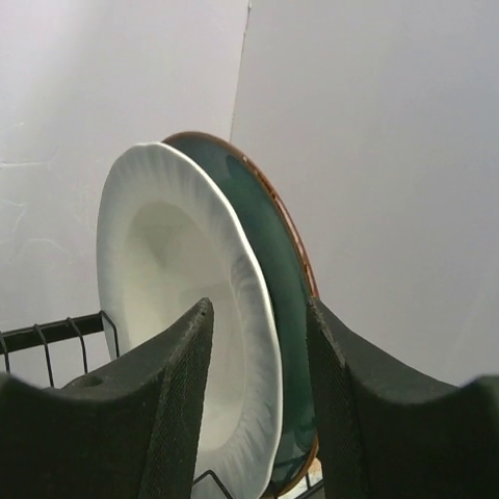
To line the gripper up with the white deep plate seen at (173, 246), it needs to move 2.2 inches to the left.
The white deep plate sits 10.2 inches from the camera.
